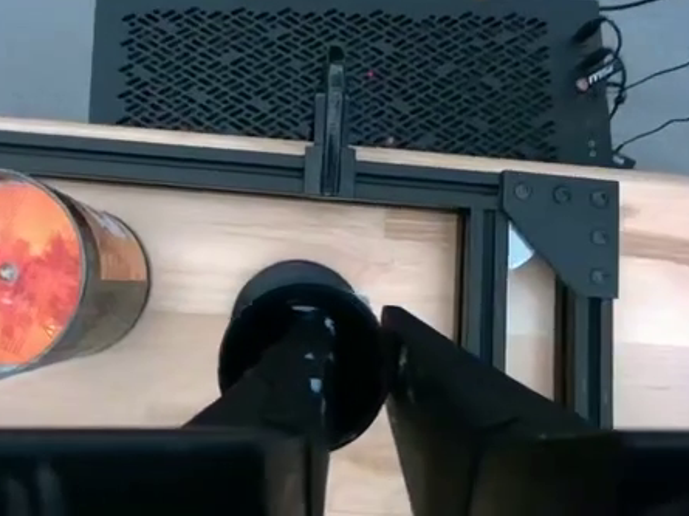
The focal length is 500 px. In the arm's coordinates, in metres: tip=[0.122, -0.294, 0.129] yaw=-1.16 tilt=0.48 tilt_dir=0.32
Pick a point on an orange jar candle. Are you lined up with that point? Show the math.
Orange jar candle: pixel (2, 275)
Spot straight below the gripper: (352, 324)
Offset right in the image ≈ -0.112 m
Offset up in the image ≈ 0.014 m
Image right, in the arm's axes = (cos(yaw), sin(yaw)) = (cos(-1.16), sin(-1.16)) = (0.399, -0.917)
Image up, in the arm's axes = (-sin(yaw), cos(yaw)) = (0.917, 0.399)
Move = offset right × image right + offset up × image up = -0.112 × (0.399, -0.917) + 0.014 × (0.917, 0.399) = (-0.032, 0.108) m
New position = tip + move = (0.122, -0.294) + (-0.032, 0.108) = (0.090, -0.186) m
Length of the move = √((-0.032)² + 0.108²) = 0.113 m
Lined up (within 0.02 m)? 0.113 ≥ 0.02, so no
